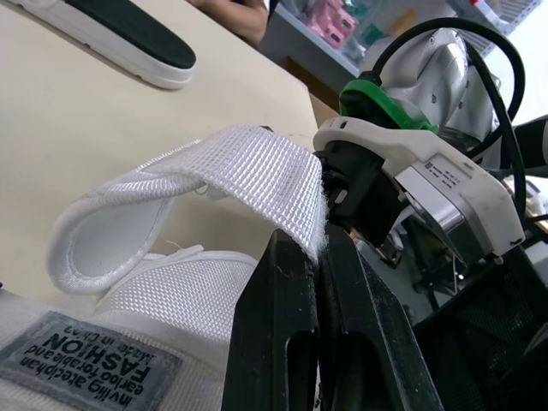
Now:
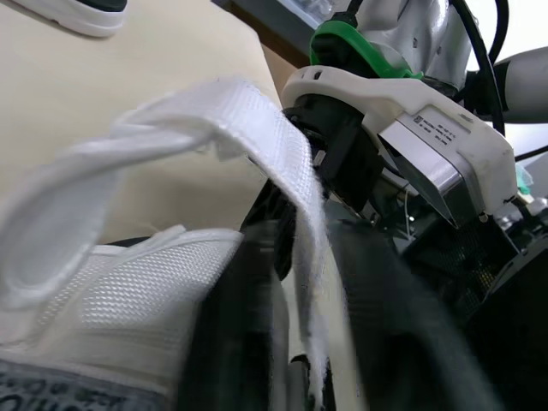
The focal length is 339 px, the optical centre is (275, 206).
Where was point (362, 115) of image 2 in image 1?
[383, 160]
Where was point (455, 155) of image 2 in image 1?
[458, 198]
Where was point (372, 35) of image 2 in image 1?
[393, 92]
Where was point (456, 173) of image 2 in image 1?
[459, 214]
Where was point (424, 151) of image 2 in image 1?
[431, 193]
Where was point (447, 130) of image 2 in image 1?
[453, 176]
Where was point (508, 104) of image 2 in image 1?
[545, 158]
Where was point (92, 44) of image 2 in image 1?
[164, 94]
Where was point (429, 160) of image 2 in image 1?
[435, 201]
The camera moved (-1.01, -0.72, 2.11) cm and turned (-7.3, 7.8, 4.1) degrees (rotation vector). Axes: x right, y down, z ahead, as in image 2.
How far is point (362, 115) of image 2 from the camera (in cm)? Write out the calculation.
Same point in image 1: (383, 160)
Lens distortion: small
Without the rotation = (383, 160) rotated by (7.3, -7.8, -4.1) degrees = (331, 111)
Disparity in x = 331 − 362 = -31 px
Pixels from centre = 331 − 275 = 56 px
Depth = (focal length × move right − pixels from centre × move ahead) / disparity = (339 × (-1.01) − 56 × 2.11) / (-31) = (-342.39 − 118.16) / (-31) = -460.55 / (-31) = 14.9 cm
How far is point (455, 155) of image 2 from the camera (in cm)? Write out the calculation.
Same point in image 1: (458, 198)
Lens distortion: small
Without the rotation = (458, 198) rotated by (7.3, -7.8, -4.1) degrees = (402, 145)
Disparity in x = 402 − 455 = -53 px
Pixels from centre = 402 − 275 = 127 px
Depth = (focal length × move right − pixels from centre × move ahead) / disparity = (339 × (-1.01) − 127 × 2.11) / (-53) = (-342.39 − 267.97) / (-53) = -610.36 / (-53) = 11.5 cm
